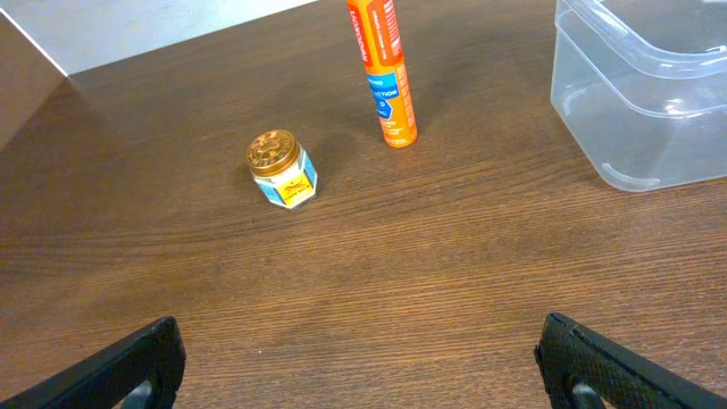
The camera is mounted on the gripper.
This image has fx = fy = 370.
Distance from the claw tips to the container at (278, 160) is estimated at 7.4 inches.
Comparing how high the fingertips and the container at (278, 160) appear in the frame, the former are lower.
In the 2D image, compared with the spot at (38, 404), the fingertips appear higher.
